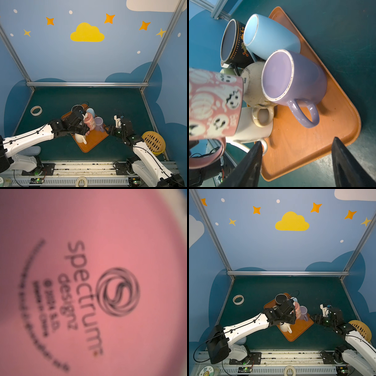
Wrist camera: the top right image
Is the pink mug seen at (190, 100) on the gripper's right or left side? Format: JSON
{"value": "left"}
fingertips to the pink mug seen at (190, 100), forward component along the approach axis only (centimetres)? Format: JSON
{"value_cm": 3.9}
